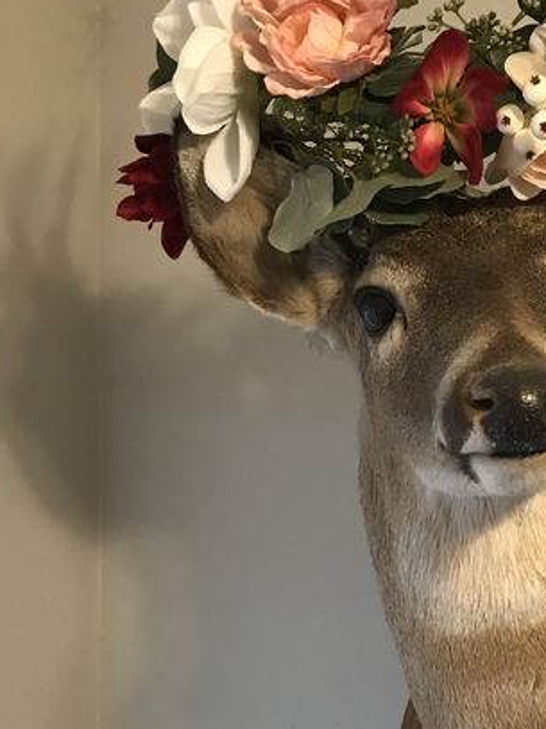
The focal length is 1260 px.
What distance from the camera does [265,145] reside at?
1015 millimetres

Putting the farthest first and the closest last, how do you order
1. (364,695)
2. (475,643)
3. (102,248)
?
(102,248), (364,695), (475,643)

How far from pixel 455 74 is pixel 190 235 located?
0.24 m

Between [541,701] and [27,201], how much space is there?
95 cm

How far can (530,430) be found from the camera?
812 mm

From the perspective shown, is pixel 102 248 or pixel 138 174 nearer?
pixel 138 174

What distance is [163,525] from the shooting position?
1592 mm

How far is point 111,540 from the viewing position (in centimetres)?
163

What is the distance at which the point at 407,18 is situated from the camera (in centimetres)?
148

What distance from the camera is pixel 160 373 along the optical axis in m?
1.62

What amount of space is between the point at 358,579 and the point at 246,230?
1.80 feet

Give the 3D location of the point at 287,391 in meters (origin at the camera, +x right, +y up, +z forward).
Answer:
(0.02, -0.03, 1.52)

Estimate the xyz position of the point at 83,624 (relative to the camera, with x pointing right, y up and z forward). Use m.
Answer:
(-0.24, -0.33, 1.59)

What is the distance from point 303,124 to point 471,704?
459mm

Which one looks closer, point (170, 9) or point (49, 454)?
point (170, 9)

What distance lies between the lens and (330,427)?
149 cm

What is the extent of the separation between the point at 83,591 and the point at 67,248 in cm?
44

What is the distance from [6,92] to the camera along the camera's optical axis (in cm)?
158

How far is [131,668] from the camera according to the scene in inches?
62.6

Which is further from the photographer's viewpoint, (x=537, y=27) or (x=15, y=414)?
(x=15, y=414)

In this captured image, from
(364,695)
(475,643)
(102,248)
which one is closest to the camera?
(475,643)

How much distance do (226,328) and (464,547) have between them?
70 centimetres

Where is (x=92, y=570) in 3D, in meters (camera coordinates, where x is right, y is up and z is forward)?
(-0.23, -0.26, 1.62)
